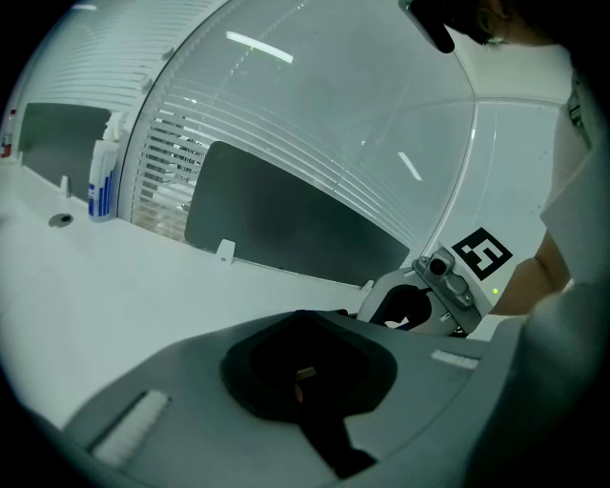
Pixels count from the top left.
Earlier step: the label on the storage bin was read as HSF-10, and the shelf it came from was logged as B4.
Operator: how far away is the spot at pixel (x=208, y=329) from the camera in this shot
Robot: 0.174 m.
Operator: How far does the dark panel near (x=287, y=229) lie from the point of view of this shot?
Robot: 0.352 m.
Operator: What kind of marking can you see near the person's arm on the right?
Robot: A black-and-white square fiducial marker
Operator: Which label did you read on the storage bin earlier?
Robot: The storage bin's label was HSF-10.
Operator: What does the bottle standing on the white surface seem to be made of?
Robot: Plastic
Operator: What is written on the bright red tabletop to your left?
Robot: The tabletop is white, not red.
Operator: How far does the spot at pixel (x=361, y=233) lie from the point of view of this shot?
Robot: 0.437 m.
